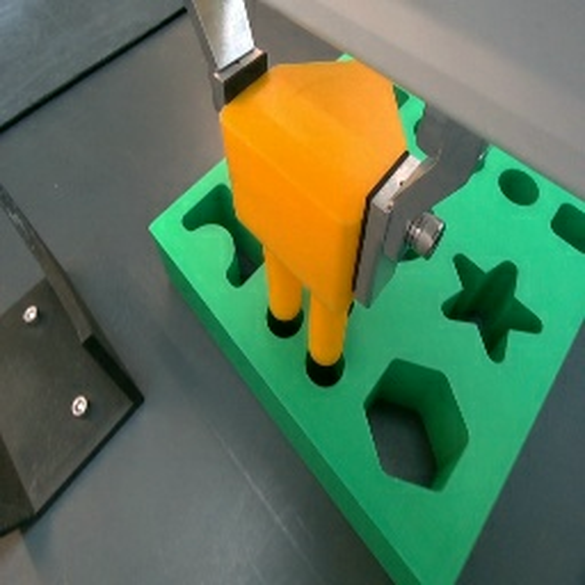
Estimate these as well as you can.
Of the two, the point at (x=213, y=28) and the point at (x=181, y=145), which one is farther back?
The point at (x=181, y=145)
Of the two, the point at (x=487, y=229) and the point at (x=380, y=53), which one is farther back?
The point at (x=487, y=229)
Of the two, the point at (x=151, y=78) and the point at (x=179, y=401), which one is farther back?
The point at (x=151, y=78)
